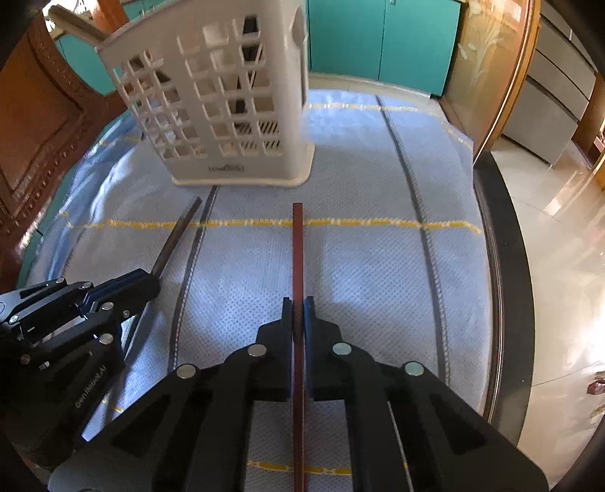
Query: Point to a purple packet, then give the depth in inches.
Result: no purple packet in view
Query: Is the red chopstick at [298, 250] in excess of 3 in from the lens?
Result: yes
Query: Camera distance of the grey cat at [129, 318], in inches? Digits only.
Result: not visible
